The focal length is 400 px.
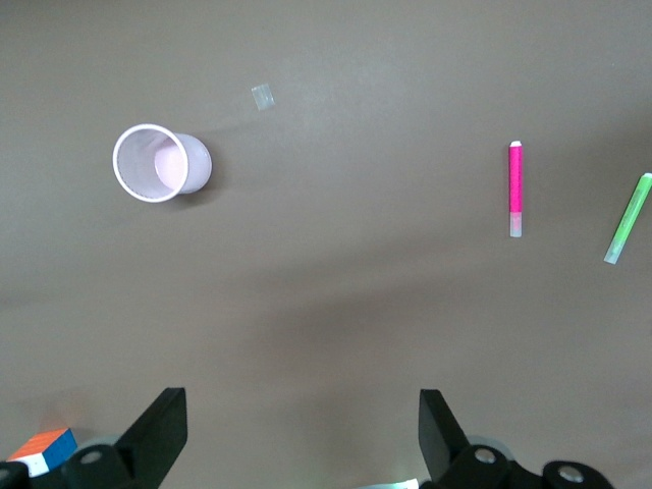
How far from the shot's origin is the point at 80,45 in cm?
52.4

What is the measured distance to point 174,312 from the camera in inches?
23.67

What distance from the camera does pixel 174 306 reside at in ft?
1.97

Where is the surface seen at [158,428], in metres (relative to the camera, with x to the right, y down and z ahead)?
(-0.055, 0.058, 0.126)

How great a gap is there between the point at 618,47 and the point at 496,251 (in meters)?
0.30

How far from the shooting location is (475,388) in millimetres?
615

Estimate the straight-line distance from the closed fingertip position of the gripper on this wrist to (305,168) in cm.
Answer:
42.5

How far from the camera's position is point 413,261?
1.886 feet

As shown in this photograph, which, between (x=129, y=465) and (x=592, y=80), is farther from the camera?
(x=592, y=80)

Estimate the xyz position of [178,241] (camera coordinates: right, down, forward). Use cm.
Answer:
(-22.1, -1.0, 57.8)

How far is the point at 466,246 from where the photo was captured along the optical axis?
1.864ft

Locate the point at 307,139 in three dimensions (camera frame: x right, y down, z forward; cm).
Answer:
(-3.0, -15.1, 54.3)

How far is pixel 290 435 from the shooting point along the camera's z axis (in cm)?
64.2

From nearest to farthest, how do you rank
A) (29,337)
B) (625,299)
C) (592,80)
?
(592,80) < (625,299) < (29,337)

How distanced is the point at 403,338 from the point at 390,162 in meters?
0.26

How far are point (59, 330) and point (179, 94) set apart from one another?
1.348 feet

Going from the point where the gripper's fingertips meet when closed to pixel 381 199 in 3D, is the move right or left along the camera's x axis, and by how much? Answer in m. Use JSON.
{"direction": "right", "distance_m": 0.084}

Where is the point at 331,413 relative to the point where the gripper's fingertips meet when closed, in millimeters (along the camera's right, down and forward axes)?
(14, 201, 467)

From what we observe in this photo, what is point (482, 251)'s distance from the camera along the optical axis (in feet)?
1.87

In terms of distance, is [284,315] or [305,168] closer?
[305,168]

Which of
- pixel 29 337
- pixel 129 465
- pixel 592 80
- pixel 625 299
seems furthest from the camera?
pixel 29 337

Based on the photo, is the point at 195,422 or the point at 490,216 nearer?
the point at 490,216

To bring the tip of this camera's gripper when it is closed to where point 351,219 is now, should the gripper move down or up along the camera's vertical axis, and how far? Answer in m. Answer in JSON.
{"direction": "up", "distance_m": 0.104}

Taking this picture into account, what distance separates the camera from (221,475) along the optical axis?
662 mm

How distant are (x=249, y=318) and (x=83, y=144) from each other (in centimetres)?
34.2

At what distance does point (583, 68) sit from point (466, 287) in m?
0.33

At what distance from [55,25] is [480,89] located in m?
0.57
